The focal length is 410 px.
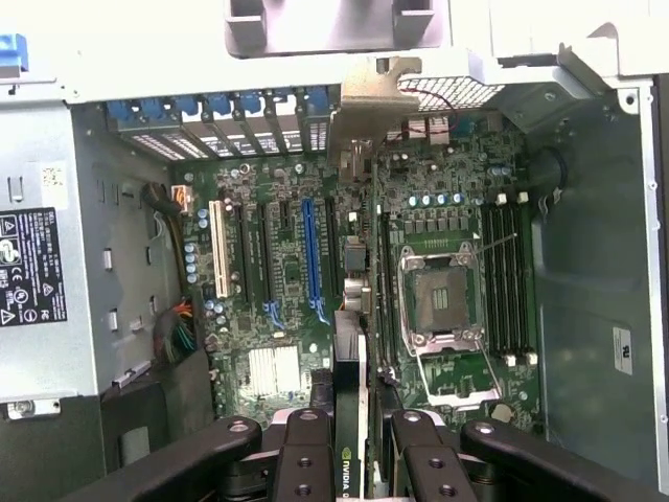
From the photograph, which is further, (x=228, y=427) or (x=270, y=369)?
(x=270, y=369)

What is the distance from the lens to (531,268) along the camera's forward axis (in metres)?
0.386

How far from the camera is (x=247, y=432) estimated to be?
0.313ft

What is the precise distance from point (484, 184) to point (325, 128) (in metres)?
0.172

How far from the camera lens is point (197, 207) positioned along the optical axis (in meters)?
0.374

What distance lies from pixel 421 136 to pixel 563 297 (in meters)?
0.181

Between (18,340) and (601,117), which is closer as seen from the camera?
(18,340)

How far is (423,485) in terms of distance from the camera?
0.075m

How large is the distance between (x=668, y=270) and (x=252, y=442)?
260mm

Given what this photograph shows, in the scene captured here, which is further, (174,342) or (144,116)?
(174,342)

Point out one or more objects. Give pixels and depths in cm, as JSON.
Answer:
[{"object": "motherboard", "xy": [246, 314], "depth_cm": 37.8}, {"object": "gpu", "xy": [348, 402], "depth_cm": 13.2}]

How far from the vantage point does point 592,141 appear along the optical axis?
285 millimetres

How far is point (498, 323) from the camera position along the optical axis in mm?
385

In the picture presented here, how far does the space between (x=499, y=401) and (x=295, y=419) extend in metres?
0.345

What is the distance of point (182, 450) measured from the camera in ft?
0.288

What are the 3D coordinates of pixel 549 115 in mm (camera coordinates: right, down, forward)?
(154, -100, 292)

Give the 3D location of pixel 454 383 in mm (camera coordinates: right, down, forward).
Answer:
(114, 120, 388)

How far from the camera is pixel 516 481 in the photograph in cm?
9.1
